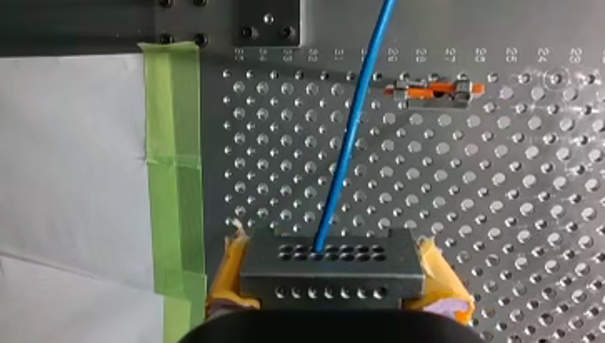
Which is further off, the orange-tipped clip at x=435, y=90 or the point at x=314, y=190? The point at x=314, y=190.
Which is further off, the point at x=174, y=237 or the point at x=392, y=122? The point at x=174, y=237.
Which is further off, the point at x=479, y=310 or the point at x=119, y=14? The point at x=119, y=14.
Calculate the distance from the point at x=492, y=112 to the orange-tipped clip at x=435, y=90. 6.4 in.
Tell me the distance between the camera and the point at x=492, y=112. 13.6 in.
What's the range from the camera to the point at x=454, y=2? 13.5 in.
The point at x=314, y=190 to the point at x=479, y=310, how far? 6.1 in.
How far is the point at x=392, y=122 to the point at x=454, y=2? 3.6 in.
